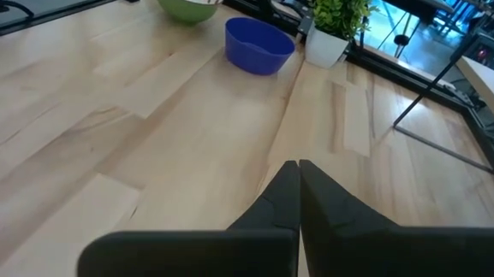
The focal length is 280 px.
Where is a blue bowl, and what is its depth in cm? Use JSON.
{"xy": [261, 59], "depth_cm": 42.0}
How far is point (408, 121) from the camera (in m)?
0.508
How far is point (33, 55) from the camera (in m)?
0.305
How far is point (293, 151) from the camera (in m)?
0.340
